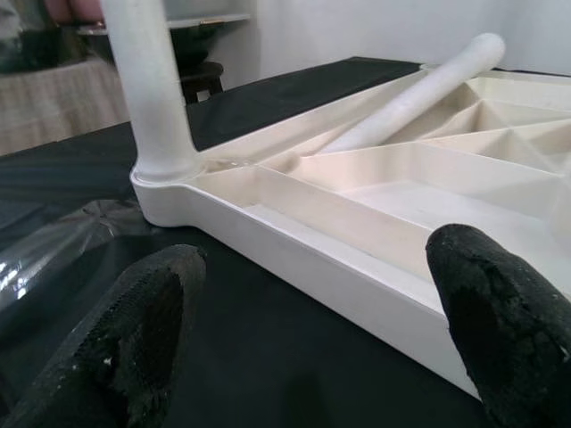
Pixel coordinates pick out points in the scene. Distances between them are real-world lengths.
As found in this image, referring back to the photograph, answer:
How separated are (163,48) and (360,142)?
17.1cm

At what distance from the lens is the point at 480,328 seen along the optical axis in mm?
75

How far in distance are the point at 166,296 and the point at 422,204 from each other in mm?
221

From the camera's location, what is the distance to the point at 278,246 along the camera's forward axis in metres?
0.19

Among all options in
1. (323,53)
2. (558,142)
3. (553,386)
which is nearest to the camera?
(553,386)

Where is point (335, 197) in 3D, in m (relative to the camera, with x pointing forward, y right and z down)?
(0.221, 0.029, -0.008)

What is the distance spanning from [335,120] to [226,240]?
8.40 inches

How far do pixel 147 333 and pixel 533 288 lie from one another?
72 millimetres

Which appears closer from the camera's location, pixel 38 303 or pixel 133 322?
pixel 133 322

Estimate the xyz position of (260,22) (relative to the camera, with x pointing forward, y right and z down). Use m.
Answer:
(0.905, -0.069, -0.470)

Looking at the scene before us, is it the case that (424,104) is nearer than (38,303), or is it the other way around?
(38,303)

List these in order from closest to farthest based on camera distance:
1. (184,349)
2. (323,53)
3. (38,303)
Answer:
1. (184,349)
2. (38,303)
3. (323,53)

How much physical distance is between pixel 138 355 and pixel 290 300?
127 mm

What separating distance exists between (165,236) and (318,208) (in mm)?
106

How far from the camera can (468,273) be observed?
0.252 ft

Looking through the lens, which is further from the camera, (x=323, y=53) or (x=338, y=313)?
(x=323, y=53)

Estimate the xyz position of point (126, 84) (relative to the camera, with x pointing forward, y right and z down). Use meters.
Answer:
(0.225, -0.101, -0.079)

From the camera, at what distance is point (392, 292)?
0.476 feet

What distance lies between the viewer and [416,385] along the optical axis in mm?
145

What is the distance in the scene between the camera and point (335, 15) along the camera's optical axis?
796 millimetres

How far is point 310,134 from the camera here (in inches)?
14.06

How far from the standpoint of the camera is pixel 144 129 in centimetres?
23.8

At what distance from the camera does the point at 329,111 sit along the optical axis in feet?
1.25
